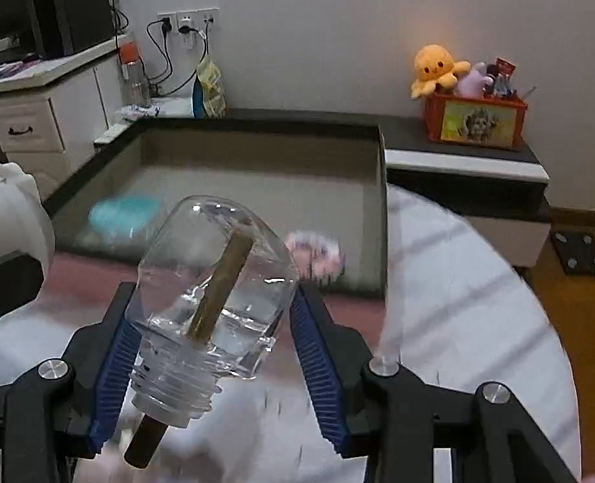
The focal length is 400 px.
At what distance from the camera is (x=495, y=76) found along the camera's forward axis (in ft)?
3.686

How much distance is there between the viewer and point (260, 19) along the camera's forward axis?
1183mm

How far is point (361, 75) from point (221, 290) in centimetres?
130.7

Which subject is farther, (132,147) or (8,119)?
(8,119)

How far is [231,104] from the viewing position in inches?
55.03

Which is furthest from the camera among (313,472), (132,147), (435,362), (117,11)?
(117,11)

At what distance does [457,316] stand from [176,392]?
0.219 m

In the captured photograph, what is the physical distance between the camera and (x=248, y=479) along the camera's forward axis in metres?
0.181

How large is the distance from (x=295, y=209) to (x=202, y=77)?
99.4 cm

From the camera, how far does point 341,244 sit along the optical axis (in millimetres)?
326

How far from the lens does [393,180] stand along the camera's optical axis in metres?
1.110

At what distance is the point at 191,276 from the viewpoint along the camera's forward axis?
0.114m

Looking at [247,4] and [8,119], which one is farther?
[247,4]

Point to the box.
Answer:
[381,205]

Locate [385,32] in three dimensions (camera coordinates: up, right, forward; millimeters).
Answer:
(662, 315, 1158)

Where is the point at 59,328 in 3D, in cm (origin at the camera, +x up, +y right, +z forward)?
(-6.9, -16.9, 24.8)

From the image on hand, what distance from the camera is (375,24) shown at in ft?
3.764
